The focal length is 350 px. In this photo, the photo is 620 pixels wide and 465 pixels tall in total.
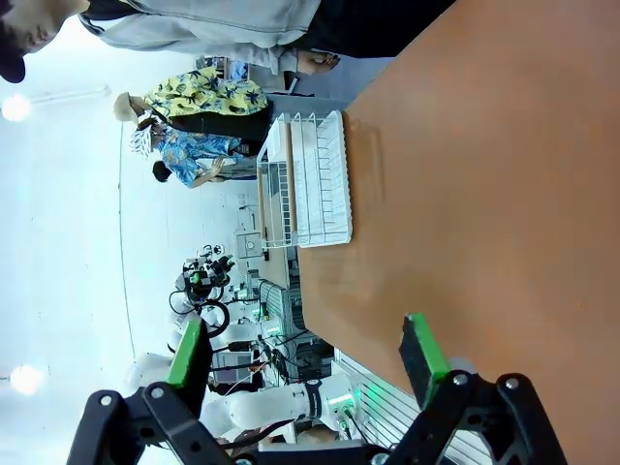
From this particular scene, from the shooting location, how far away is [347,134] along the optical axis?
82.8cm

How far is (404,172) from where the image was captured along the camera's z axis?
59.2cm

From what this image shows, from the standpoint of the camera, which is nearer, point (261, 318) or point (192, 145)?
point (192, 145)

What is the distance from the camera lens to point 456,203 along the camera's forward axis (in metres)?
0.464

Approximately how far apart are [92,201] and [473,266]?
405.7 centimetres

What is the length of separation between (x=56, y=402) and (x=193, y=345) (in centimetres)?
458.7

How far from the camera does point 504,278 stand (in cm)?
38.1

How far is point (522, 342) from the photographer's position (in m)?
0.348

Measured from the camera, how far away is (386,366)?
27.47 inches

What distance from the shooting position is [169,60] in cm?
344.1

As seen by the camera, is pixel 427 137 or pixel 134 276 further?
pixel 134 276

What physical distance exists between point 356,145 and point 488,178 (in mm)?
427

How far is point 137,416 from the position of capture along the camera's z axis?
88 millimetres

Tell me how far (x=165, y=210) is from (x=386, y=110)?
3574 mm

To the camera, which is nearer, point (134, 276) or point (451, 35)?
point (451, 35)

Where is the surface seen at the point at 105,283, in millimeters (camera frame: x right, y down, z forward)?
(-2295, 491, 3437)

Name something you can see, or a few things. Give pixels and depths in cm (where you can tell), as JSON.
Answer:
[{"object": "table", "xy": [483, 194], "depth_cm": 40.8}, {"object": "rack", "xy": [310, 183]}]

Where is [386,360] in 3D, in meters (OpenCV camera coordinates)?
(0.158, 0.255, 0.696)
